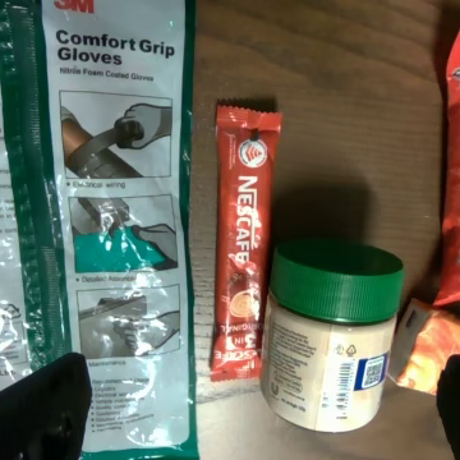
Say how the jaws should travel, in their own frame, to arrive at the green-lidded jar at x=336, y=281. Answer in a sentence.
It's 3.4 centimetres to the right, 2.8 centimetres down and 8.3 centimetres forward in the gripper's frame.

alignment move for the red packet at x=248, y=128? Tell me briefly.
Just 0.6 centimetres to the left and 2.6 centimetres up.

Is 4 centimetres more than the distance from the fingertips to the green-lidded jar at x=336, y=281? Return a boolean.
False

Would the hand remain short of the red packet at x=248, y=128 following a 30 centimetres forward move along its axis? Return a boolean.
False

